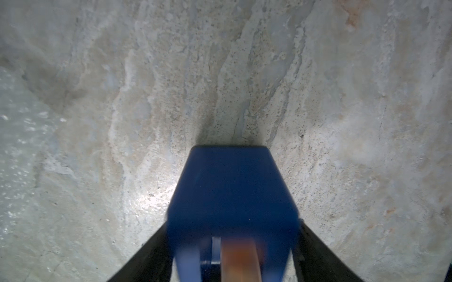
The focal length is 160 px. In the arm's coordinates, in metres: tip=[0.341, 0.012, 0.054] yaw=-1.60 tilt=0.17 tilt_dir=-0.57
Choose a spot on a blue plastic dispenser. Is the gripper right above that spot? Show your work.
Blue plastic dispenser: at (232, 195)
Going straight down, the gripper lands at: (225, 180)
Gap right in the picture ≈ 0.000 m
Gap up in the picture ≈ 0.027 m (measured parallel to the ground, though from here the point appears below the landing spot)
Picture right, in the arm's axes = (cos(yaw), sin(yaw)) = (cos(-1.60), sin(-1.60)) = (-0.029, -1.000)
Picture up, in the arm's axes = (-sin(yaw), cos(yaw)) = (1.000, -0.029)
Move = gap right * picture right + gap up * picture up = 0.000 * (-0.029, -1.000) + 0.027 * (1.000, -0.029) = (0.027, -0.001) m
Goal = tip + move = (0.341, 0.012) + (0.027, -0.001) = (0.368, 0.011) m
Length of the move = sqrt(0.027^2 + (-0.001)^2) = 0.027 m
Lined up (within 0.02 m)? 0.027 >= 0.02, so no
